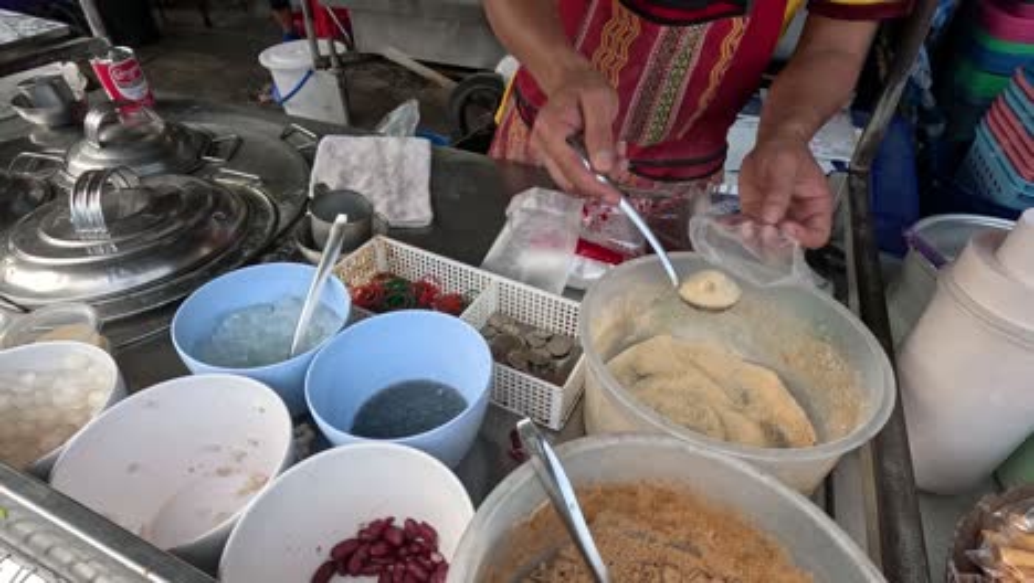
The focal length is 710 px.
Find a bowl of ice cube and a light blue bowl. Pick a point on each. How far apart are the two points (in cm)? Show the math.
Bowl of ice cube: pixel (259, 325), depth ≈ 57.9 cm
Light blue bowl: pixel (401, 363), depth ≈ 54.3 cm
Offset in the image plane ≈ 12.4 cm
Depth offset = 57.9 - 54.3 = 3.6 cm
Distance = √(offset in the image plane² + depth offset²) = √(12.4² + 3.6²) = 12.9 cm
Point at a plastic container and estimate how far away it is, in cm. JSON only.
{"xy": [758, 341], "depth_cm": 56.5}
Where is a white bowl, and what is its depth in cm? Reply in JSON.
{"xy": [180, 460], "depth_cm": 50.0}
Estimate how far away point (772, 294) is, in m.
0.556
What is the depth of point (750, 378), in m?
0.536
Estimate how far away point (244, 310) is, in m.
0.588
